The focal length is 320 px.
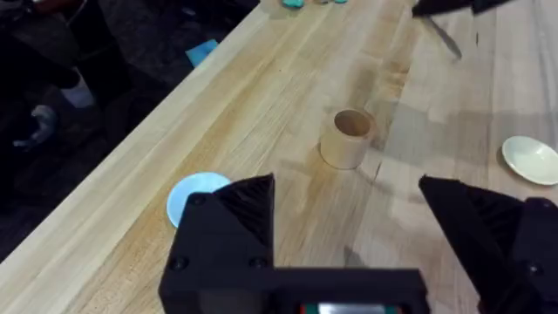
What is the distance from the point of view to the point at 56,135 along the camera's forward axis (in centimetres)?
148.3

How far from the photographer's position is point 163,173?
15.40 inches

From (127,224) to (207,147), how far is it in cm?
13.3

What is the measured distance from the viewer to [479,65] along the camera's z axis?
0.561m

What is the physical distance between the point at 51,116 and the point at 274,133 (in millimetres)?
1506

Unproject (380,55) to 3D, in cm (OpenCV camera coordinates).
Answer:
(18.4, -18.6, 56.3)

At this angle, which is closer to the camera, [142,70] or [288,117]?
[288,117]

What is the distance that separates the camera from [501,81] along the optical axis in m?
0.540

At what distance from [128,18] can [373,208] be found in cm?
214.4

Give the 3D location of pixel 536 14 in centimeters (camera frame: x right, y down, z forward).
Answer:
(56.2, -31.5, 68.6)

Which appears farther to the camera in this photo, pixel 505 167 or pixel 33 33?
pixel 33 33

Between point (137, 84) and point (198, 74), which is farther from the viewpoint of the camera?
point (137, 84)

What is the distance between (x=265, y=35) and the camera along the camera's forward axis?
1.899 ft

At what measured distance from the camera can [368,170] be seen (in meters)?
0.412

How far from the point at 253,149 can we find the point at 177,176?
0.334 feet

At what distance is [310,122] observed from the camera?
45.6cm

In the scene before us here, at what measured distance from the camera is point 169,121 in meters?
0.441

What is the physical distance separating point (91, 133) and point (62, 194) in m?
0.334

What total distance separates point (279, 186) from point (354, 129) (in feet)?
0.399

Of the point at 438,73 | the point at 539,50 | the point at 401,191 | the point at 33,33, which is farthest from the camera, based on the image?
the point at 33,33

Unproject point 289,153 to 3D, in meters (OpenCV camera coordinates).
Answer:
(0.018, -0.008, 0.421)

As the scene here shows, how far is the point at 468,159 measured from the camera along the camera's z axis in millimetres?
433

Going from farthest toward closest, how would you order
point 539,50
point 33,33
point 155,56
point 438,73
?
point 33,33 > point 155,56 > point 539,50 > point 438,73
